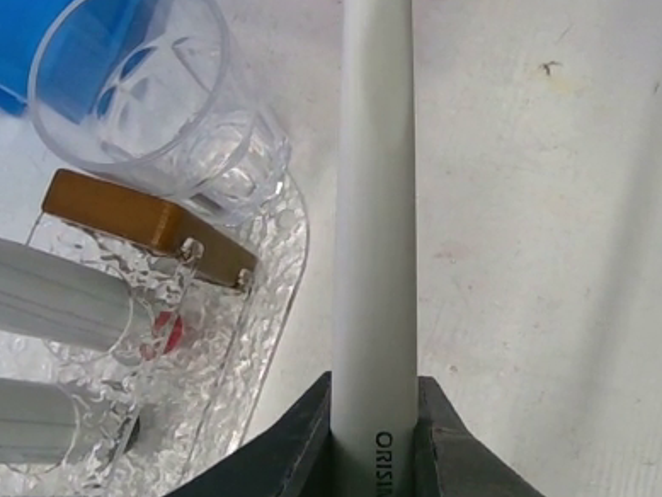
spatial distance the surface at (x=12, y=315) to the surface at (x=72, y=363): 5.2 cm
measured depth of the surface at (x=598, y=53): 31.0 cm
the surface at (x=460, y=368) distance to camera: 28.9 cm
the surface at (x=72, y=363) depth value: 26.6 cm
